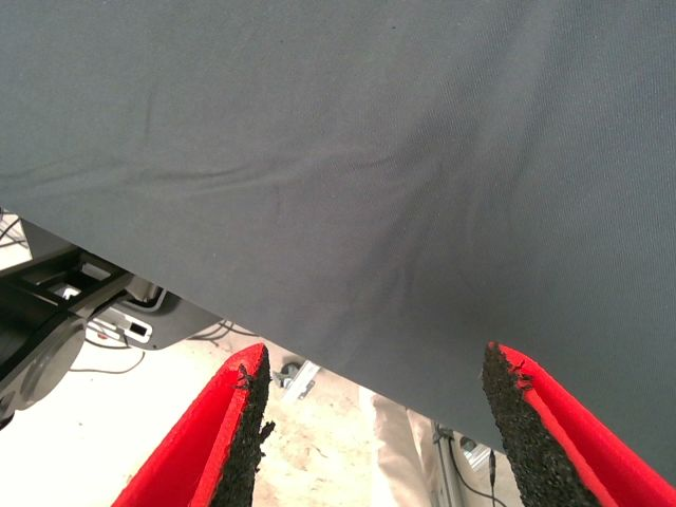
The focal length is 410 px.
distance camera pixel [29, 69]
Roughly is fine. 20cm or so.
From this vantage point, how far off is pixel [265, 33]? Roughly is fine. About 19cm from the camera.
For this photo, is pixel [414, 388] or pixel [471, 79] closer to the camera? Should be pixel [471, 79].
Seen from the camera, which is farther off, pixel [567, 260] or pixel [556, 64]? Pixel [567, 260] is deeper.
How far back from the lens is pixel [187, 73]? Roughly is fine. Estimated at 20cm.
